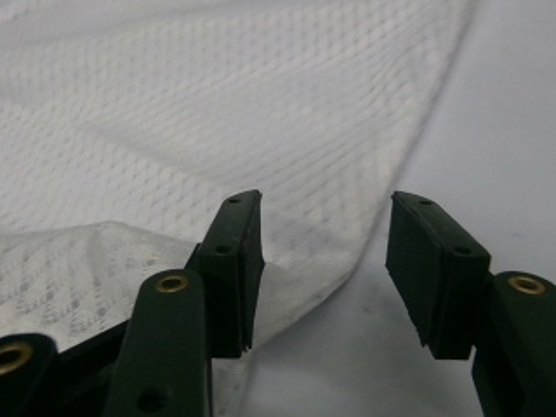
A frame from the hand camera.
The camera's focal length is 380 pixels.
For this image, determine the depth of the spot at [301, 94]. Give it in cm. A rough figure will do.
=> Around 17 cm.
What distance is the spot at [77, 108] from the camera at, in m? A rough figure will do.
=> 0.20 m from the camera.
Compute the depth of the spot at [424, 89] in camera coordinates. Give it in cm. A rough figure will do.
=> Estimated at 16 cm.
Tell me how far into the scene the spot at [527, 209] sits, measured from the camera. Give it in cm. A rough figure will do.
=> 12 cm or so.
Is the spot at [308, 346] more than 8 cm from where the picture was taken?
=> yes
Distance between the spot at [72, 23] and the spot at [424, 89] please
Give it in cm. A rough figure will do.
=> Estimated: 23 cm.
